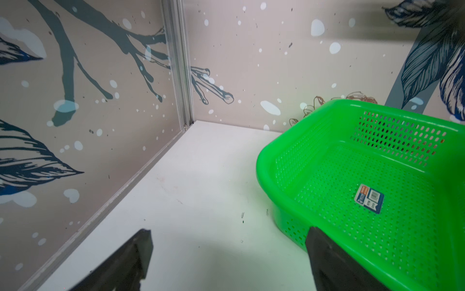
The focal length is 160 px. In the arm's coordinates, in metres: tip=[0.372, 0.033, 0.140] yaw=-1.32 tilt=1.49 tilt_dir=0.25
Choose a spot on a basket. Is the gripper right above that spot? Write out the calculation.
Basket: pixel (352, 163)
Where the gripper would land: below the image
Gap right in the image ≈ 0.267 m
Gap up in the image ≈ 0.222 m
Image right, in the arm's axes = (cos(yaw), sin(yaw)) = (cos(-1.32), sin(-1.32)) = (0.248, -0.969)
Image up, in the arm's axes = (-sin(yaw), cos(yaw)) = (0.969, 0.248)
Move = gap right * image right + gap up * image up = 0.267 * (0.248, -0.969) + 0.222 * (0.969, 0.248) = (0.281, -0.204) m
New position = tip + move = (0.372, 0.033) + (0.281, -0.204) = (0.653, -0.171) m
Length of the move = sqrt(0.281^2 + (-0.204)^2) = 0.347 m
Lined up (within 0.02 m)? 0.347 >= 0.02, so no
